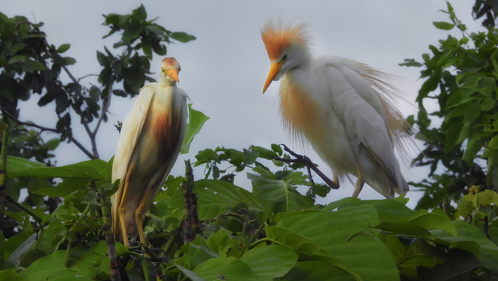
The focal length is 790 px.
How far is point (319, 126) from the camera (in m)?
2.693
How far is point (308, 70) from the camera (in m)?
2.718
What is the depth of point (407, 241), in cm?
138.3
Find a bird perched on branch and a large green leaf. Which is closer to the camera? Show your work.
Bird perched on branch: at (147, 149), depth: about 194.0 cm
Large green leaf: at (65, 171), depth: about 155.9 cm
Comparison: 155.9 < 194.0
Closer: large green leaf
